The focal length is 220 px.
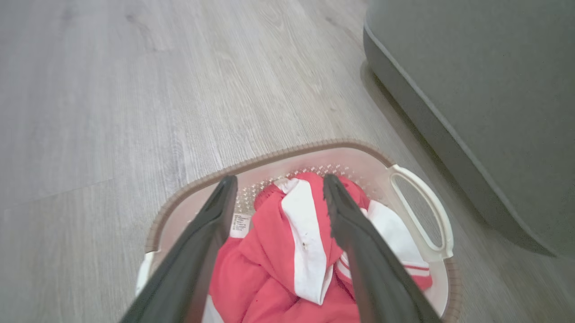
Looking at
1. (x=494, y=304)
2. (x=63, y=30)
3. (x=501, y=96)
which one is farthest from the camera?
(x=63, y=30)

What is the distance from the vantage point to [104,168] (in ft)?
1.273

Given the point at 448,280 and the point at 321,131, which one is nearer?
the point at 448,280

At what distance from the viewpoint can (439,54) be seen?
1.125ft

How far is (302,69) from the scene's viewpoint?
55.8cm

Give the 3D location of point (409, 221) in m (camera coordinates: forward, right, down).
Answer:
(0.268, 0.154, 0.084)

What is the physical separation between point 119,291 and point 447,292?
1.396 ft

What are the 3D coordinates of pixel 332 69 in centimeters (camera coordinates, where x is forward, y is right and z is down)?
(57.1, 12.1, -22.2)

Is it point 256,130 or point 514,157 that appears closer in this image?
point 514,157

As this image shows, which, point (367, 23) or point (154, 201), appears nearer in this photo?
point (154, 201)

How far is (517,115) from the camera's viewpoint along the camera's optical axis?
272mm

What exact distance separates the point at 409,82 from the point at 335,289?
0.370 meters

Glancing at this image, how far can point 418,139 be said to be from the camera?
0.495 m

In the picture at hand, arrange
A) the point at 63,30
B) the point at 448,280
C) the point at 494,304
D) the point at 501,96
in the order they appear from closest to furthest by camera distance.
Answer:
the point at 448,280 → the point at 501,96 → the point at 494,304 → the point at 63,30

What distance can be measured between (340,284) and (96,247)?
0.368m

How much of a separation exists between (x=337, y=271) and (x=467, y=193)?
305 mm

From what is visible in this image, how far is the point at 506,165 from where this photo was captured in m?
0.297

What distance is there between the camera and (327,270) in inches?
9.53

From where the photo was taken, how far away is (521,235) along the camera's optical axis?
0.310 meters

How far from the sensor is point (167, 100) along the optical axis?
0.469 meters

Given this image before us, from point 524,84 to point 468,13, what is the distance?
0.403 ft

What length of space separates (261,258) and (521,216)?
1.227 feet

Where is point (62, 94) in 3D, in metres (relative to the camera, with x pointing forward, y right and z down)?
(0.446, -0.475, -0.127)
